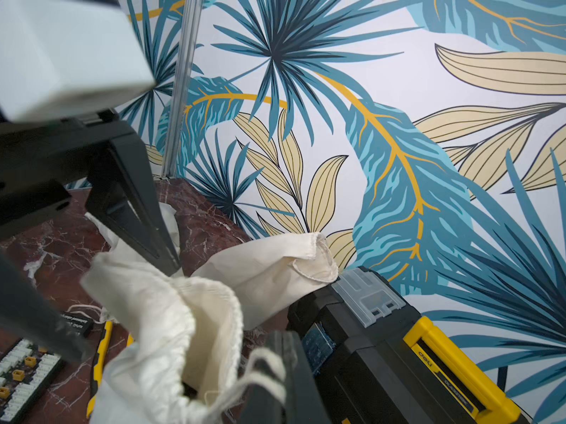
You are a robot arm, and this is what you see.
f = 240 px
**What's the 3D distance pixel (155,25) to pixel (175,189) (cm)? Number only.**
44

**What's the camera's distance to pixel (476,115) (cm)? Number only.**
42

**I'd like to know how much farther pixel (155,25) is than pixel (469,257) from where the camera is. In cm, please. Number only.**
17

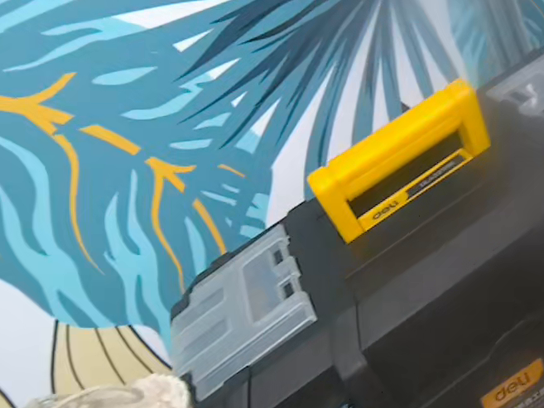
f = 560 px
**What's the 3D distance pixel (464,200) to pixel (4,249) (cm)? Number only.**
35

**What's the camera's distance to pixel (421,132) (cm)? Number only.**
36

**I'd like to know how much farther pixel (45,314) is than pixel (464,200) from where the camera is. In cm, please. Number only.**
17

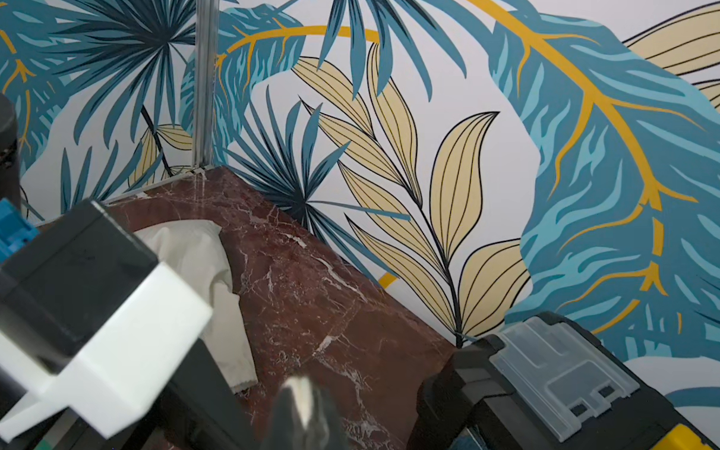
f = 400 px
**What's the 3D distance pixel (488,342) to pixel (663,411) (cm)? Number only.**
16

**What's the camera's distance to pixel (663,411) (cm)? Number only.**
45

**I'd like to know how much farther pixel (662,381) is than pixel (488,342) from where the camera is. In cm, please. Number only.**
11

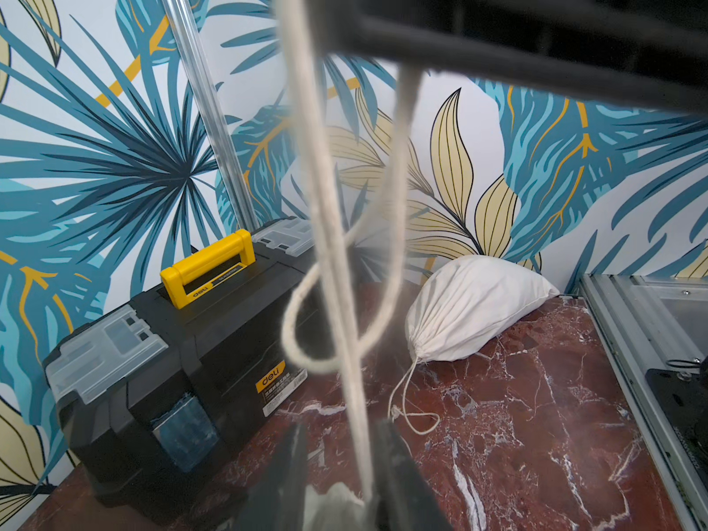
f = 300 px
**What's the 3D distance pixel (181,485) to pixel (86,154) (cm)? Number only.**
46

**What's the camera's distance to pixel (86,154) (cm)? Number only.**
43

